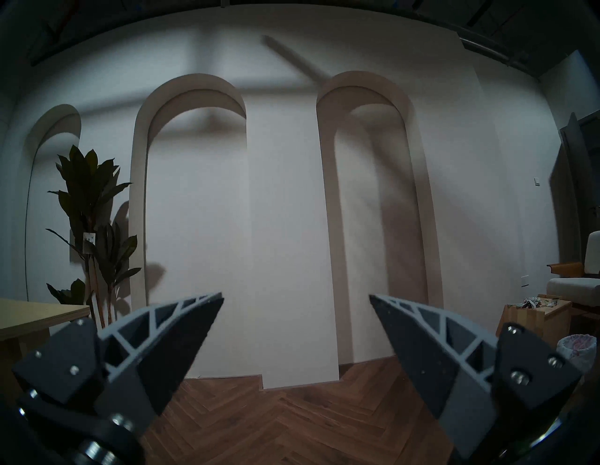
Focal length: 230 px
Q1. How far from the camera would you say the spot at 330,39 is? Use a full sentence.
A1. The spot at 330,39 has a depth from the camera of 166.8 centimeters.

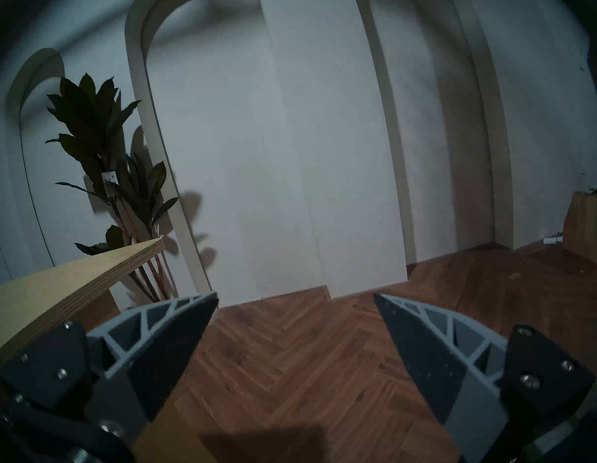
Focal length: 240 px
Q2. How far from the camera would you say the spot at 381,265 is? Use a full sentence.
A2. The spot at 381,265 has a depth from the camera of 142.3 centimeters.

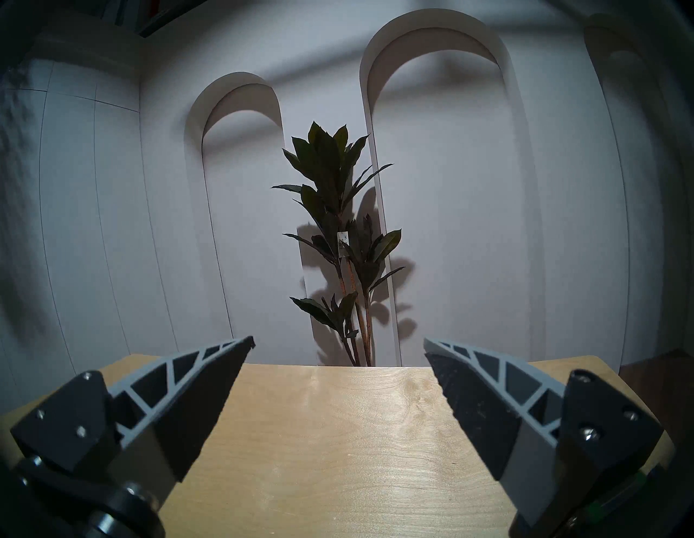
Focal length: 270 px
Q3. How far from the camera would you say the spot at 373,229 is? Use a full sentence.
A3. The spot at 373,229 has a depth from the camera of 142.3 centimeters.

